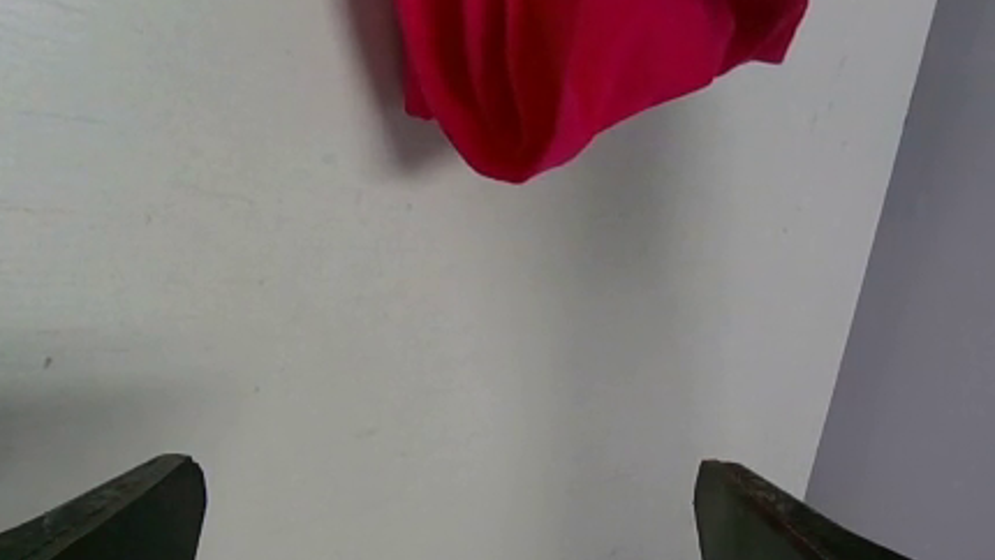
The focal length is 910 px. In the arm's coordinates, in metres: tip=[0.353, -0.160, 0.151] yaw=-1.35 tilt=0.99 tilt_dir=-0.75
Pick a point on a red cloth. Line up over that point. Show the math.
Red cloth: pixel (595, 17)
Going straight down, the gripper lands at: (40, 318)
Offset right in the picture ≈ 0.155 m
Offset up in the picture ≈ 0.070 m
Picture right, in the arm's axes = (cos(yaw), sin(yaw)) = (cos(-1.35), sin(-1.35)) = (0.219, -0.976)
Picture up, in the arm's axes = (-sin(yaw), cos(yaw)) = (0.976, 0.219)
Move = offset right * picture right + offset up * picture up = 0.155 * (0.219, -0.976) + 0.070 * (0.976, 0.219) = (0.102, -0.136) m
New position = tip + move = (0.353, -0.160) + (0.102, -0.136) = (0.455, -0.296) m
Distance to move = sqrt(0.102^2 + (-0.136)^2) = 0.170 m
Already lined up (within 0.02 m)? 0.170 >= 0.02, so no
